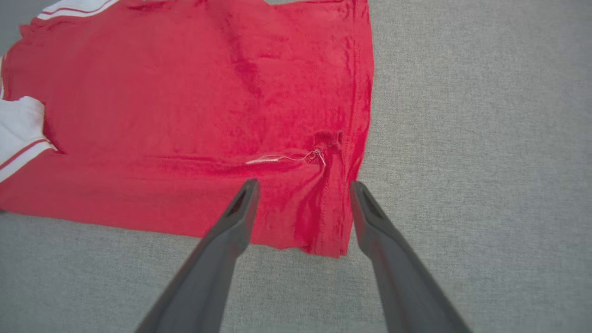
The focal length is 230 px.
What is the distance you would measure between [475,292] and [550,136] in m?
0.139

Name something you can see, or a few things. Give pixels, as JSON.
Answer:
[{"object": "loose white thread", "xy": [269, 159]}]

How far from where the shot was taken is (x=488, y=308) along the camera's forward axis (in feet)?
0.503

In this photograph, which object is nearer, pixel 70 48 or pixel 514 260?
pixel 514 260

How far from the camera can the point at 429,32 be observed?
0.203m

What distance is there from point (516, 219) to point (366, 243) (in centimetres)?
15.7

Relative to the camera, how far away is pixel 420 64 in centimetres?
19.5

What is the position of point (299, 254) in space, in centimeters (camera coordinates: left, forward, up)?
(-0.3, 17.3, -6.7)

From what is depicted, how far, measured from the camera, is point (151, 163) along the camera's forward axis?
19.0 centimetres

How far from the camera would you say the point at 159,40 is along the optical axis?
0.224m

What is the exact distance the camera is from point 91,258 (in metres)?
0.186

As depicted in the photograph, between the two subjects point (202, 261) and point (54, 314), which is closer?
point (202, 261)

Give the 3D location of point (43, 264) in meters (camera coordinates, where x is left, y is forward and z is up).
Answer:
(0.224, 0.190, -0.087)

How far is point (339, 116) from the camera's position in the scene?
183 millimetres

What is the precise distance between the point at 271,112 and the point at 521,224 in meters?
0.207

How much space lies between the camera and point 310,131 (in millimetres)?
182

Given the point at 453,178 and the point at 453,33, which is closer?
the point at 453,178

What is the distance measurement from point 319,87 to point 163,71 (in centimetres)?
15.0
